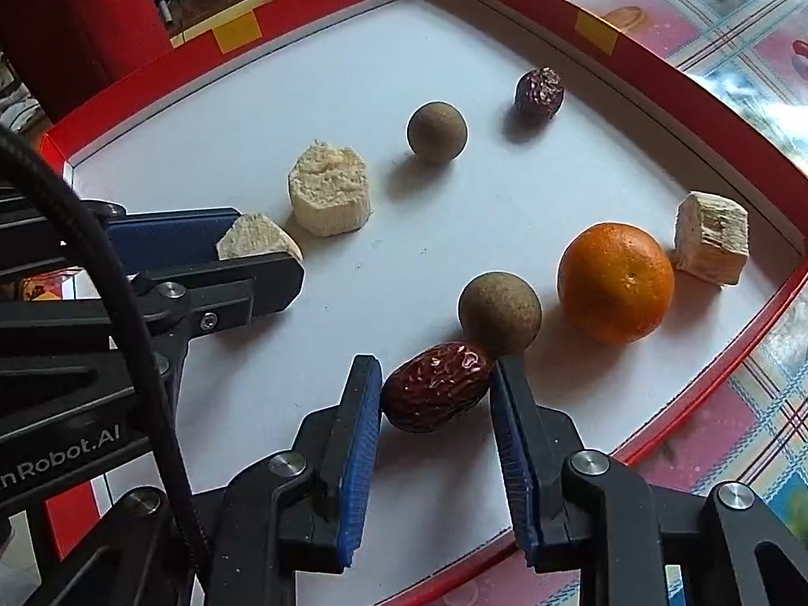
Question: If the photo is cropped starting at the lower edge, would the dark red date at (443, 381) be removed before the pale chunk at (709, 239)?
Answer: yes

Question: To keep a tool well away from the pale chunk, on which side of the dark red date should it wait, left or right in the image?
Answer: left

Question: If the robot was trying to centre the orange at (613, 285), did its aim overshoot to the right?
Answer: no

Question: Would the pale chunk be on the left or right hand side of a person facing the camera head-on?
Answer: left

